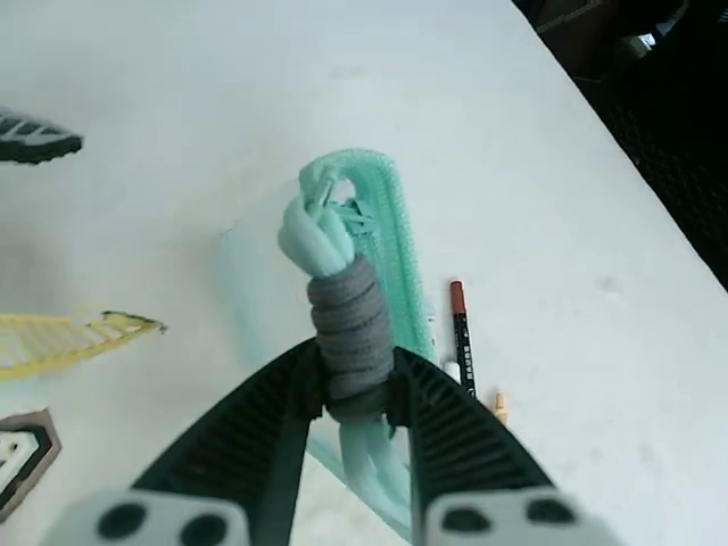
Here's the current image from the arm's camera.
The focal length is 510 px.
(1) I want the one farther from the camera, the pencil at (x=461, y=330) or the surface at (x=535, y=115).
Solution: the surface at (x=535, y=115)
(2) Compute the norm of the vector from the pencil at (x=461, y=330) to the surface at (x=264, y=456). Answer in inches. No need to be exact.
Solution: 12 in
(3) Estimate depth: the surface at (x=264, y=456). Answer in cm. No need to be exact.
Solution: 9 cm
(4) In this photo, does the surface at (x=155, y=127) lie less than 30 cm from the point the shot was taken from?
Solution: no
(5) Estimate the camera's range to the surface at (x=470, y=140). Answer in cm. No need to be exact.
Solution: 45 cm
